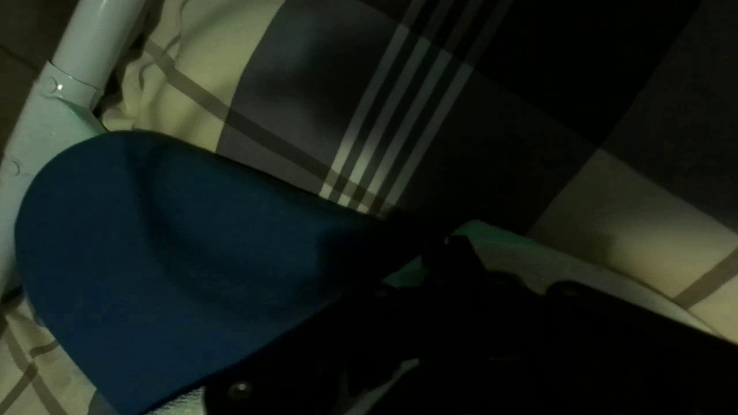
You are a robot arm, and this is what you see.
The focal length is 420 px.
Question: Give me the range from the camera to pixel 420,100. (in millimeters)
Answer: 183 millimeters.

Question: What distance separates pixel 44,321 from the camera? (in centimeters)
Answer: 23.7 centimeters.

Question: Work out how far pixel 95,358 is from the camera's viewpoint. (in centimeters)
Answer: 23.4 centimeters.

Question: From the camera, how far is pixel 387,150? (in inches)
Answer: 7.6 inches.

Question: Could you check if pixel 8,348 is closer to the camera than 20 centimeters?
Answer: No.

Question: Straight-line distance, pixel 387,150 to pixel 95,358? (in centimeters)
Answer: 19.7 centimeters.

